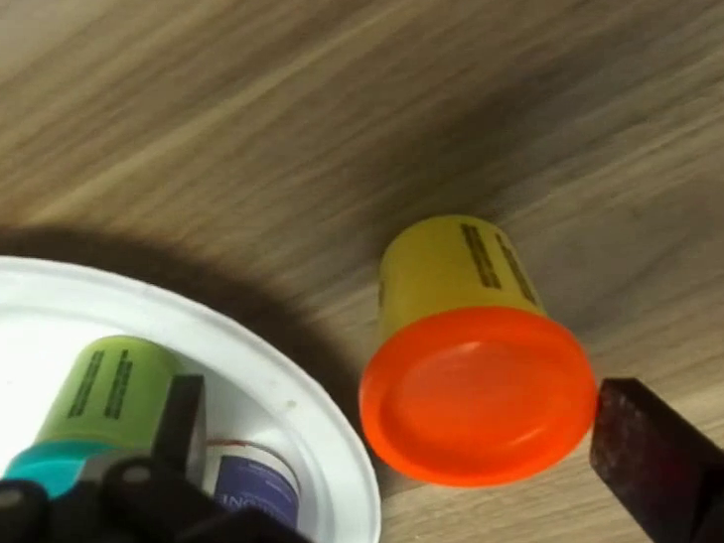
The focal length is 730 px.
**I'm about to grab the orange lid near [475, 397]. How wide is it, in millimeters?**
50

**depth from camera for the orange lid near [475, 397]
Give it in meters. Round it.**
0.16

